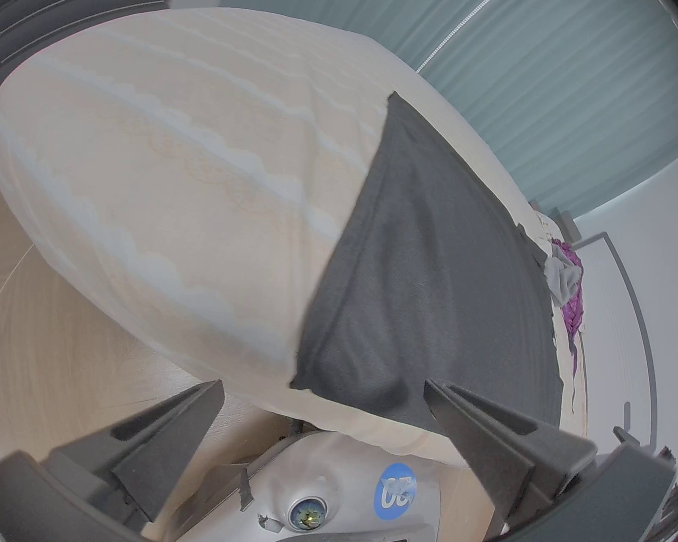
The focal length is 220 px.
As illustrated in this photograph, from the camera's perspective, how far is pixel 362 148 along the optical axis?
182 millimetres

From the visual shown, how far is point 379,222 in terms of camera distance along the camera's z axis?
14.4 cm

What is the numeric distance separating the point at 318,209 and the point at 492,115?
5.804 feet

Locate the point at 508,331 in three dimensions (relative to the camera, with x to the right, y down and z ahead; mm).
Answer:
(205, 71, 222)

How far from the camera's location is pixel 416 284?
144 mm

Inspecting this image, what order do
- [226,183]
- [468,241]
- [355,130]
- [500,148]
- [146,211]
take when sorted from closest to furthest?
[146,211] < [226,183] < [355,130] < [468,241] < [500,148]

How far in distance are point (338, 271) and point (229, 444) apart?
50.5cm

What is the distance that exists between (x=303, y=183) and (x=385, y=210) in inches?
2.37

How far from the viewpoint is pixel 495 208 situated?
0.376m

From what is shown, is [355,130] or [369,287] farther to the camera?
[355,130]

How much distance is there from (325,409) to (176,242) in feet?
0.401

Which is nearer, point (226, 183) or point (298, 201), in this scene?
point (226, 183)

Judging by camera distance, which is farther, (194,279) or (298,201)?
(298,201)

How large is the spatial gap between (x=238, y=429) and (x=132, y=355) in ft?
0.906

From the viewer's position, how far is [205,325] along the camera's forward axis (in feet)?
0.291

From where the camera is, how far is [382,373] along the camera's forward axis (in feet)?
0.362

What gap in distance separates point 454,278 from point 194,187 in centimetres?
19.9

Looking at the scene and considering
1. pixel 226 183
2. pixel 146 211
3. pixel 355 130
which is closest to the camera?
pixel 146 211

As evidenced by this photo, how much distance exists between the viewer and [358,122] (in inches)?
7.96

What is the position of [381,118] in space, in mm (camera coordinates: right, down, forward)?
(55, -191, 243)

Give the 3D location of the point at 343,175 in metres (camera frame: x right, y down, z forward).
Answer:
(0.004, -0.069, 0.153)

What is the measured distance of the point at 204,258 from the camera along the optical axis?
0.089 metres

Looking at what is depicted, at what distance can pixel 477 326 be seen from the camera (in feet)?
0.586
